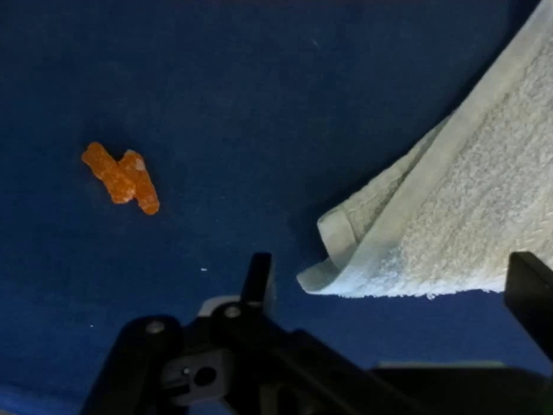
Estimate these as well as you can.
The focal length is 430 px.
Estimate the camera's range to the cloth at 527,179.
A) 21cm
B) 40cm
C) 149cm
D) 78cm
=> A
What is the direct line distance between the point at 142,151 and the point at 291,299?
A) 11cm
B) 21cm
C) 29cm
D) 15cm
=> A
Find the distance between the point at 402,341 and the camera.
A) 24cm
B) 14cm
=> A
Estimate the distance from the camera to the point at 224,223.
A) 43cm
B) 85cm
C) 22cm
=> C
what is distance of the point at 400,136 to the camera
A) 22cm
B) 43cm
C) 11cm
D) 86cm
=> A
